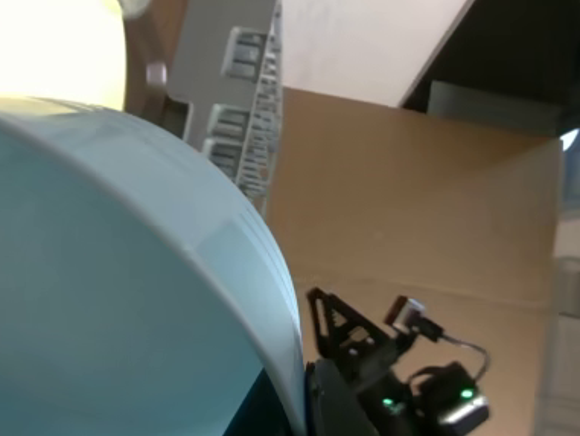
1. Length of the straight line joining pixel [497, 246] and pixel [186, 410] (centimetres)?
110.5 cm.
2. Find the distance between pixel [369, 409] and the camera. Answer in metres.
0.550 m.
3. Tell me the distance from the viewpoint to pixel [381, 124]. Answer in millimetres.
1155 mm.
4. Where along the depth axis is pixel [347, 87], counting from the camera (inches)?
43.6 in.
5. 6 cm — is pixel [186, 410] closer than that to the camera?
No.
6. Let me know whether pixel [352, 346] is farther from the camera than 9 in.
Yes.
